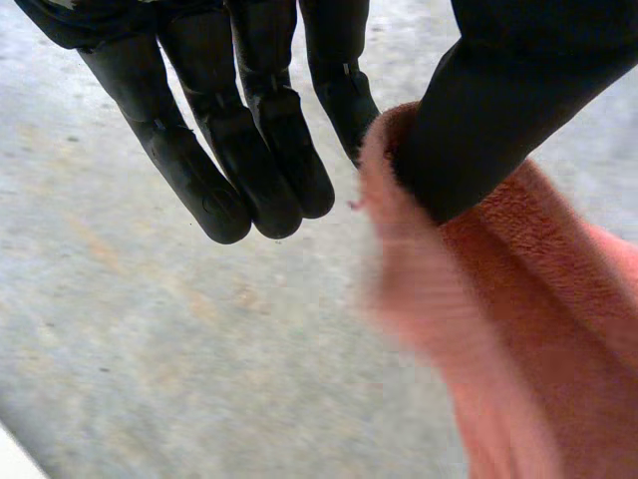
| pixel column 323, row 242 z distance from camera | 55.1 centimeters |
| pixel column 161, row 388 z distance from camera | 50.7 centimeters |
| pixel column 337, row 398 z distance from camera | 52.2 centimeters |
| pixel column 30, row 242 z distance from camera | 52.2 centimeters |
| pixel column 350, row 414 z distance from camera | 52.0 centimeters |
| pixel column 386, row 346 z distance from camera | 53.7 centimeters |
